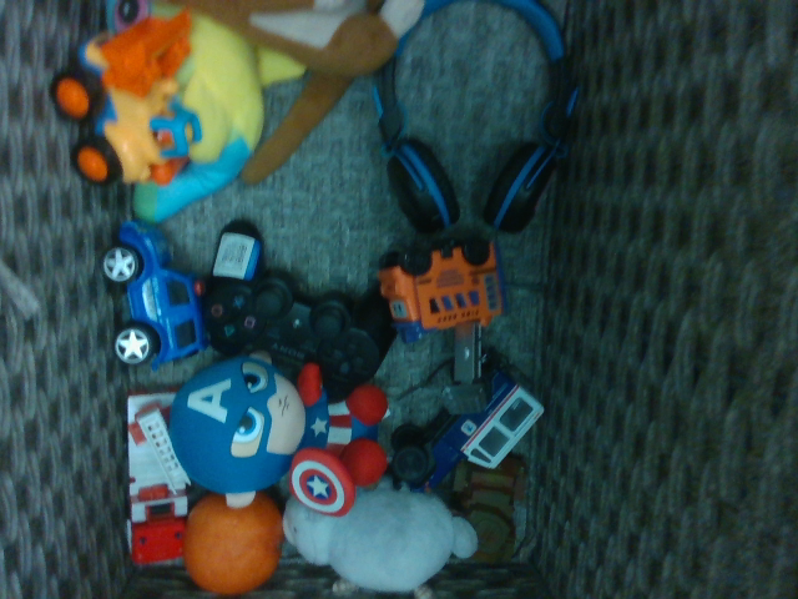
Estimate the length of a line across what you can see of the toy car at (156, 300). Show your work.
True size ~ 10.3 cm
Endpoints: (145, 225), (165, 361)
Size in pixels = sqrt((165 - 145)**2 + (361 - 225)**2) = 137 px
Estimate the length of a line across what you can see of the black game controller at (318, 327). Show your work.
True size ~ 14.5 cm
Endpoints: (210, 282), (385, 355)
Size in pixels = sqrt((385 - 210)**2 + (355 - 282)**2) = 190 px
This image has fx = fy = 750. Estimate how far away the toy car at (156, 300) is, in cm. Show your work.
Distance from the camera = focal length * true size / size in pixels = 750 * 10.3 / 137 = 56.4 cm
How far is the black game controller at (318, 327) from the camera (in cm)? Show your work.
Distance from the camera = focal length * true size / size in pixels = 750 * 14.5 / 190 = 57.2 cm
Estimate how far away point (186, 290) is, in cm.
57.5
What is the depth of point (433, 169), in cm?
54.2
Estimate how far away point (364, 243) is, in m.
0.61
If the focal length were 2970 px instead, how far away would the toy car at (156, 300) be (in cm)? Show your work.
Distance from the camera = focal length * true size / size in pixels = 2970 * 10.3 / 137 = 223.3 cm
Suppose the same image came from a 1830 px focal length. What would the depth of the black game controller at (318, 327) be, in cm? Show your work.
Distance from the camera = focal length * true size / size in pixels = 1830 * 14.5 / 190 = 139.7 cm
